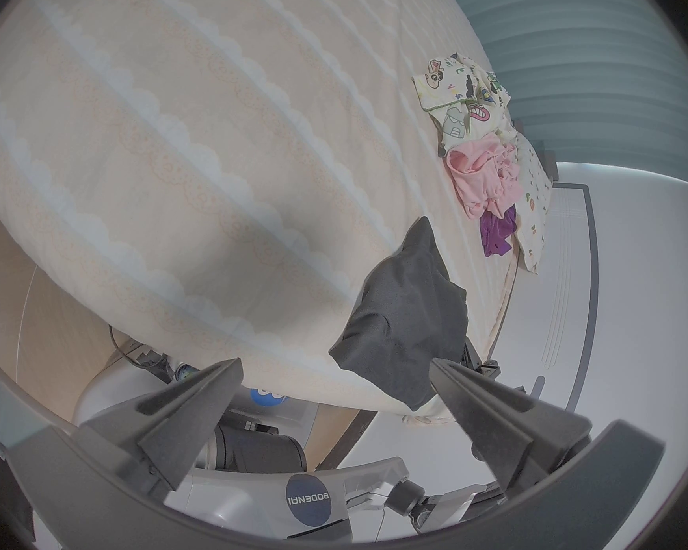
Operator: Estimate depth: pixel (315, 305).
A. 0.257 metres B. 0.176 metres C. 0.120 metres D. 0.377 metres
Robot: B
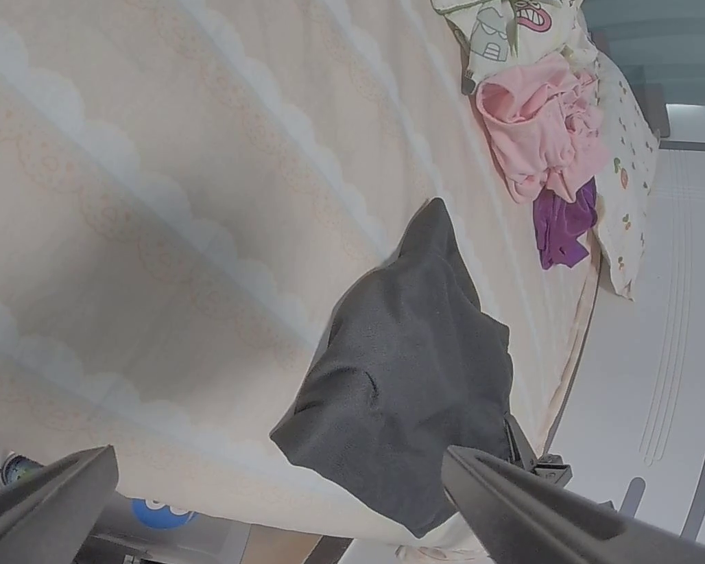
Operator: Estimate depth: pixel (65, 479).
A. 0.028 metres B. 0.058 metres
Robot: B
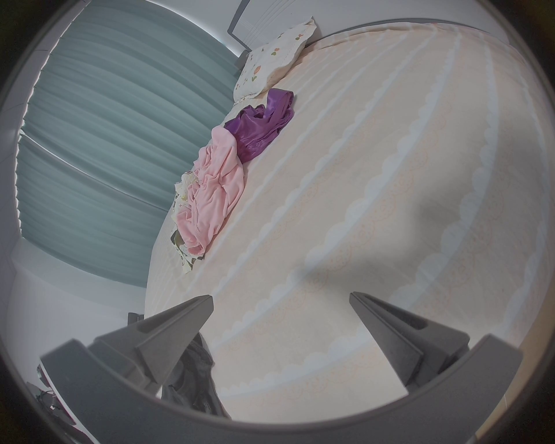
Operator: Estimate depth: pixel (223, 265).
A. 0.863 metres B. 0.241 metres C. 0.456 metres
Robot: B
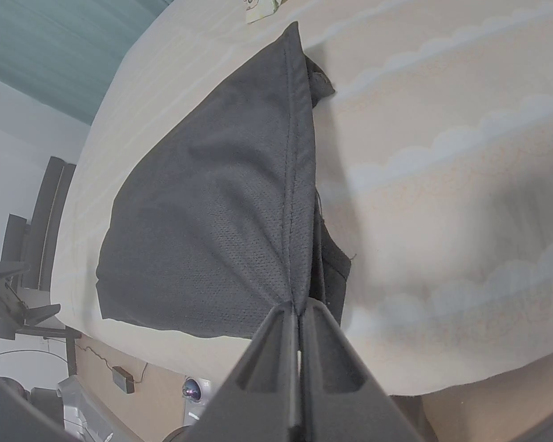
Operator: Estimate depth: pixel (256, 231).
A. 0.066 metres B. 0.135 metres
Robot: B
